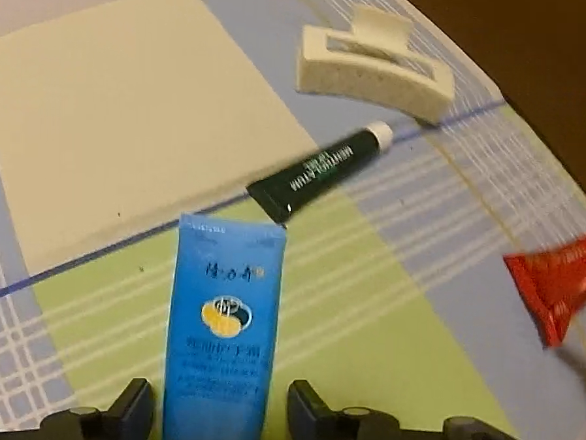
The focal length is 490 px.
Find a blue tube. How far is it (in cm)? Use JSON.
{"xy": [223, 339], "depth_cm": 13.2}
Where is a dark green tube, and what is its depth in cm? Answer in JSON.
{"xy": [321, 169], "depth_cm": 21.9}
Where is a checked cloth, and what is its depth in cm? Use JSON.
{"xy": [101, 84], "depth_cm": 23.9}
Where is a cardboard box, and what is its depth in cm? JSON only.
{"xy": [559, 31], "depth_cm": 20.9}
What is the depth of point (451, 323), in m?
0.195
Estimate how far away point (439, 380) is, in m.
0.182
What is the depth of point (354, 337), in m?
0.189
